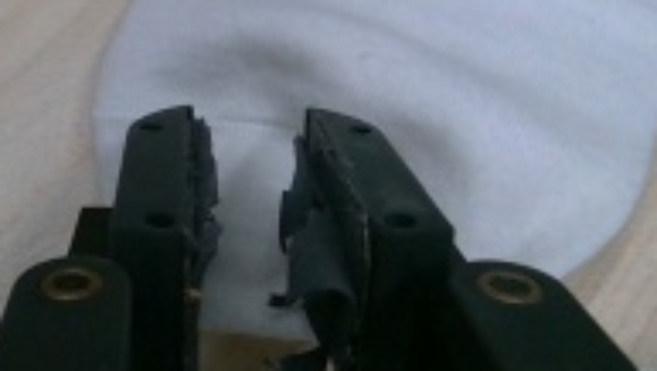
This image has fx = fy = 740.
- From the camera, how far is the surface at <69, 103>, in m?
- About 0.116 m.
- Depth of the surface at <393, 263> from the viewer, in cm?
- About 7.5 cm.
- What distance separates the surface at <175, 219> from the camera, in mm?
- About 73 mm.
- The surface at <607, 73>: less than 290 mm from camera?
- Yes.
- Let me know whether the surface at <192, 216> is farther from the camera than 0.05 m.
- Yes.
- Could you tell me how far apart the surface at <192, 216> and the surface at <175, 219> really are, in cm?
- About 0.5 cm.
